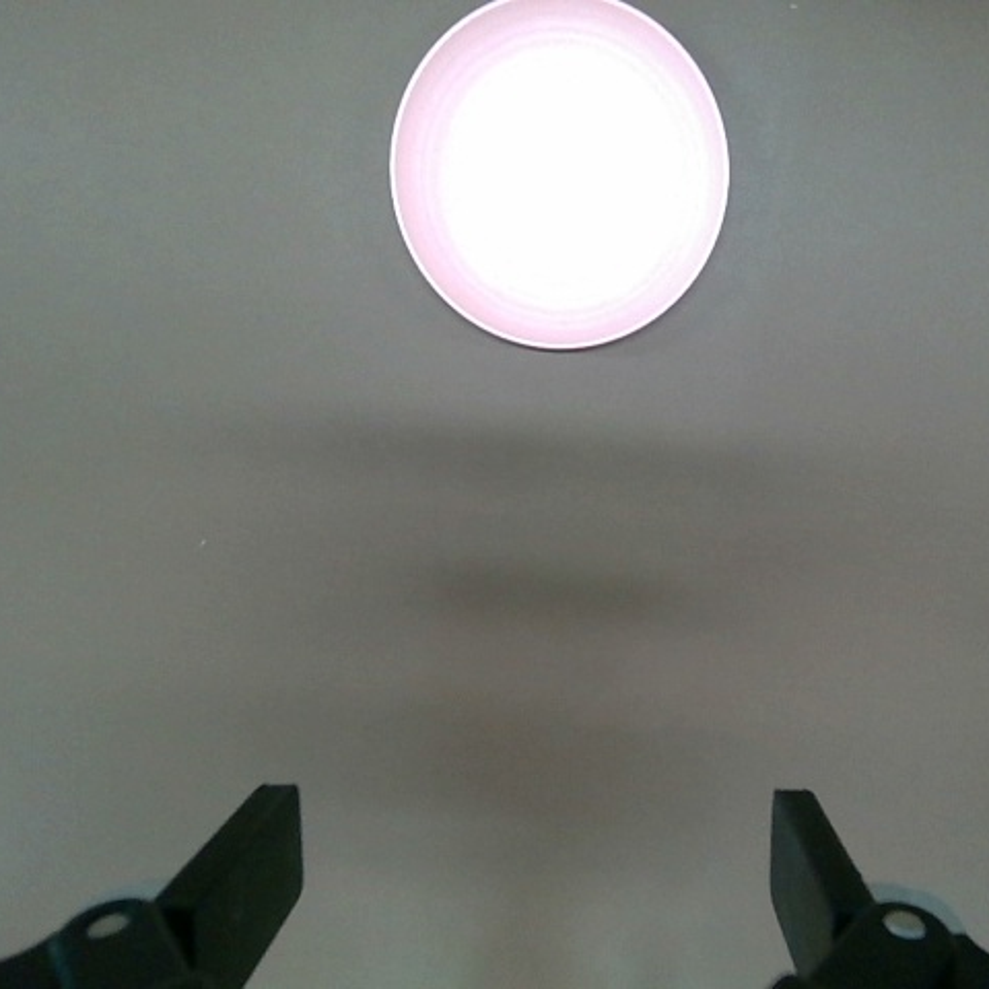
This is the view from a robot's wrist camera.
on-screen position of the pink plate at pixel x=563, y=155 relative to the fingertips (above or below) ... above
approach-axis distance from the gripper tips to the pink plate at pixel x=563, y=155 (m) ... 0.34
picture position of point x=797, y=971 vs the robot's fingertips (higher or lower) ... lower
